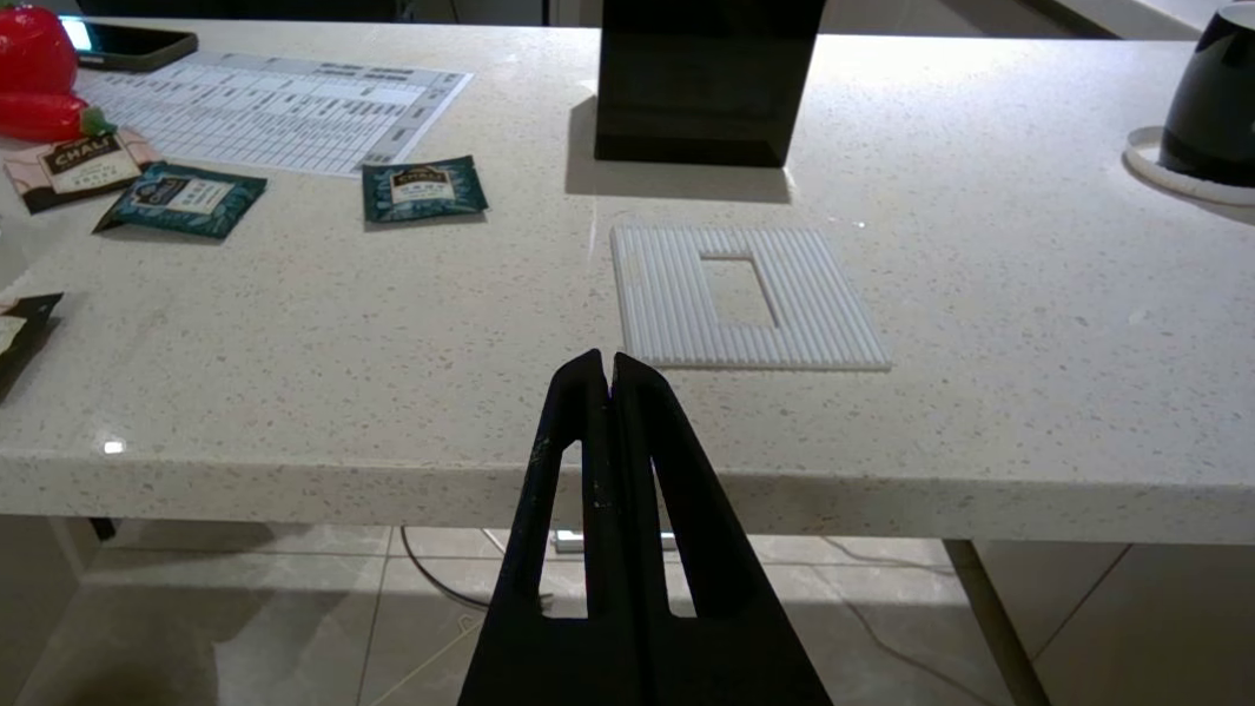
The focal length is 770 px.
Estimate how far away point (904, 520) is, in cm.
33.2
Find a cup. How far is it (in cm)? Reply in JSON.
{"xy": [1229, 129], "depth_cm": 48.9}
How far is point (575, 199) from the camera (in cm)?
49.6
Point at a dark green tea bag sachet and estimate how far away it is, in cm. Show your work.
Position in the image: (417, 190)
Endpoints: (364, 195), (479, 184)
Apparent span = sqrt((479 - 364)^2 + (195 - 184)^2) = 116 px
Actual span ≈ 7.3 cm
Depth = focal length * actual span / apparent span = 770 * 7.3 / 116 = 48.5 cm
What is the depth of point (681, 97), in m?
0.50
